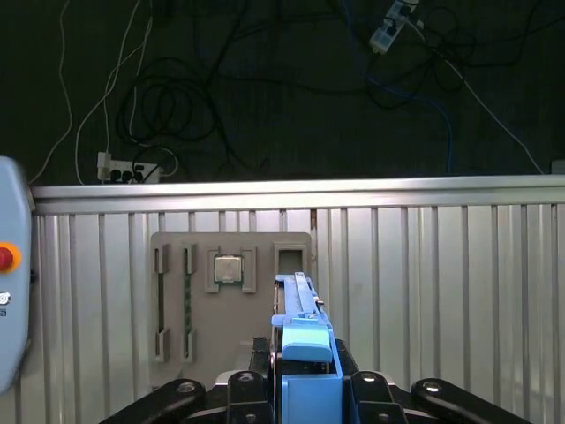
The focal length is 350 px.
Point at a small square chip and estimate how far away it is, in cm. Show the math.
Location: (227, 268)
Edge pixels: (214, 269), (242, 269)
Span in pixels = 242 - 214 = 28 px
True span ≈ 3.4 cm
Depth = focal length × true span / span in pixels = 350 × 3.4 / 28 = 42.5 cm
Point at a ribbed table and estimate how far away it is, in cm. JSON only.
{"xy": [441, 283], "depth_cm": 45.3}
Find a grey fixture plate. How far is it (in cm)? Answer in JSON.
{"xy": [177, 291], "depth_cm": 44.2}
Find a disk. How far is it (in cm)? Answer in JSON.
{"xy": [299, 301], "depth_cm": 17.6}
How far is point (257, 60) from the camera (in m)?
1.263
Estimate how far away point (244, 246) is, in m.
0.437
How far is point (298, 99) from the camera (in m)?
1.267
